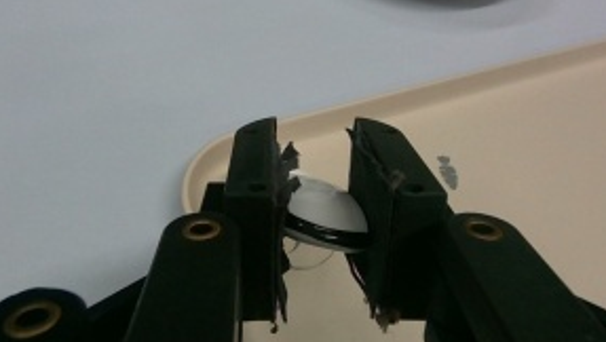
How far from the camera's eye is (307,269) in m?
0.18

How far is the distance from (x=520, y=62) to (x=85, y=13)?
0.26 metres

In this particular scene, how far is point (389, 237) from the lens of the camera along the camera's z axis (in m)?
0.08

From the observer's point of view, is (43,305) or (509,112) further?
(509,112)

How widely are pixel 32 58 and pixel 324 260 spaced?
19.1cm

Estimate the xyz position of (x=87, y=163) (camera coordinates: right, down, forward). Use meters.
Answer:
(-0.098, -0.003, 0.202)

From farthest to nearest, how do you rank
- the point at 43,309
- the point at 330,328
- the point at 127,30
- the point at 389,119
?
the point at 127,30, the point at 389,119, the point at 330,328, the point at 43,309

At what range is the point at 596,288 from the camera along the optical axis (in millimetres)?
200

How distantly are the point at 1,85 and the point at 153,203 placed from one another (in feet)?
0.36

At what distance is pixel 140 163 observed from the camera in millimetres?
207

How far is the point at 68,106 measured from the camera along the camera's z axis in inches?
8.71

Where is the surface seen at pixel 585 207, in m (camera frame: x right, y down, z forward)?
(0.133, 0.017, 0.226)

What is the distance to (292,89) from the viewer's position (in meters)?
0.25

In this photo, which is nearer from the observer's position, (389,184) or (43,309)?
(43,309)

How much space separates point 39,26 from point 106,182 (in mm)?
127

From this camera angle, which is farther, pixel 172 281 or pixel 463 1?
pixel 463 1

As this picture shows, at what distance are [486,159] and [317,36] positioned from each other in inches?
4.87

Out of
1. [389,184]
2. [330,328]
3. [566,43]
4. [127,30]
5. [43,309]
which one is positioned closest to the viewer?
[43,309]

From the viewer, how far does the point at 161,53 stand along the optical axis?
0.26m

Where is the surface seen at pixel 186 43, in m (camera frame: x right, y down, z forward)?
(-0.069, -0.076, 0.263)

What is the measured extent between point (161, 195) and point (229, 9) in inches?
5.81

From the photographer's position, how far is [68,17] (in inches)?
10.34

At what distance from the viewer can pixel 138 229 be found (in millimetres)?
187
